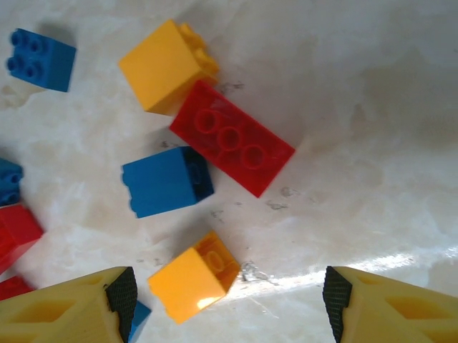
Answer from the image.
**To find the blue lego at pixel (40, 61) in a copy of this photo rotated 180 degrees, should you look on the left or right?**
right

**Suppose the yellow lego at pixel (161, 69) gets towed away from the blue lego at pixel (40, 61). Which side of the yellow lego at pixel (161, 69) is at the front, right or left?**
right

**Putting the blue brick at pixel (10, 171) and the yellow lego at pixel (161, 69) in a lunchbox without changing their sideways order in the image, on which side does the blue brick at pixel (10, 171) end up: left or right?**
left

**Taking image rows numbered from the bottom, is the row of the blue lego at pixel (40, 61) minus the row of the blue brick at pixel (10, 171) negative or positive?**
positive

